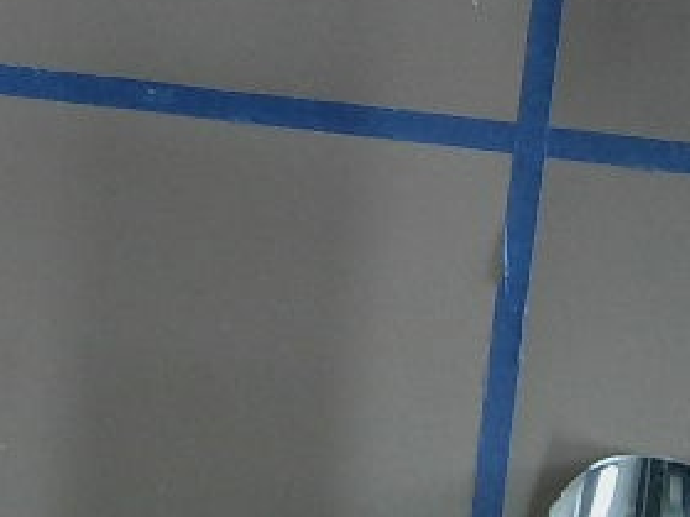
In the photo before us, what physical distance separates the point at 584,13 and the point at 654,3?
22 millimetres

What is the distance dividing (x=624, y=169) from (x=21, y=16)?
0.20 metres

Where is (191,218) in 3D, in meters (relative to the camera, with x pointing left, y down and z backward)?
(0.049, -0.013, -0.372)

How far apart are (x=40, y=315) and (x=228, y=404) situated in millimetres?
68

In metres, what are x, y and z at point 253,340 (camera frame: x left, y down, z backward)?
(0.029, 0.026, -0.371)

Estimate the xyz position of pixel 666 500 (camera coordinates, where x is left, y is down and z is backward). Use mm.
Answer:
(-98, 74, -351)

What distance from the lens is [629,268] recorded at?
358 mm

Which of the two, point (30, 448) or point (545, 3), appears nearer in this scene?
point (545, 3)

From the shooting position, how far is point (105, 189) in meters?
0.37

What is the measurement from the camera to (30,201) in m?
0.38

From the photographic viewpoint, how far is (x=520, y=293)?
0.36 metres

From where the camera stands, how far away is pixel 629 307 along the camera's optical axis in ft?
1.18

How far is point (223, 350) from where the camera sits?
0.37 metres

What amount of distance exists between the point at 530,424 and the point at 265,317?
0.297 feet

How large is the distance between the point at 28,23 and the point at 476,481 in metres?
0.21

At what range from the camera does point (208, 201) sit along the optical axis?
0.37 meters

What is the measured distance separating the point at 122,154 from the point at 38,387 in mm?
80

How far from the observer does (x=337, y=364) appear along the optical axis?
1.211 ft

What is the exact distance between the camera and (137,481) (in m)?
0.38
